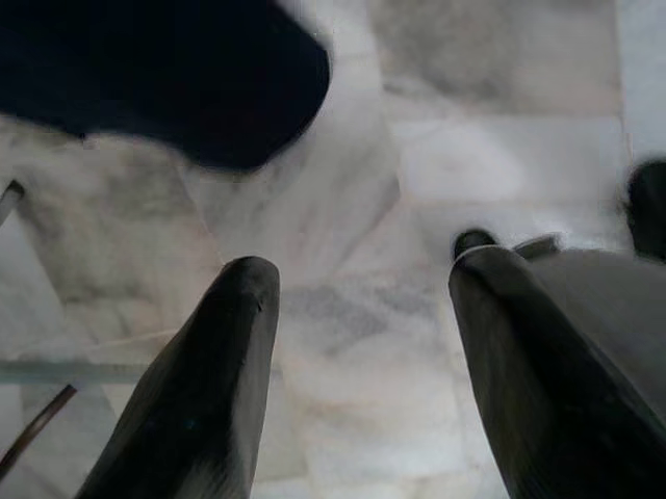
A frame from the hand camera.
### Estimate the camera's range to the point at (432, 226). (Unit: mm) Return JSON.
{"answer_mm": 616}

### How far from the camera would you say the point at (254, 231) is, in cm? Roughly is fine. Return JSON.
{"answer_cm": 66}

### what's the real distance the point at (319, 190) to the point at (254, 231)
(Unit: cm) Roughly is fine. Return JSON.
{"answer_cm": 12}

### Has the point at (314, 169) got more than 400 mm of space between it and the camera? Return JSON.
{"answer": true}

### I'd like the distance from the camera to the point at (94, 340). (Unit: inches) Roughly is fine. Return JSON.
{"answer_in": 29}

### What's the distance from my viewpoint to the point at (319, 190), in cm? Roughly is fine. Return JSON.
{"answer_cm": 63}

